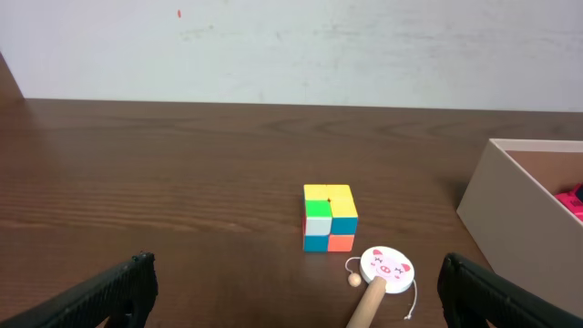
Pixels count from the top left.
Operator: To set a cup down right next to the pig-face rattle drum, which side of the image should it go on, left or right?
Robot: right
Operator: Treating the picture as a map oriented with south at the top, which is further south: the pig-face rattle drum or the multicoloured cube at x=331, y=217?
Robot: the multicoloured cube
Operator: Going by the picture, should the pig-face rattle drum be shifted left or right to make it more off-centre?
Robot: right
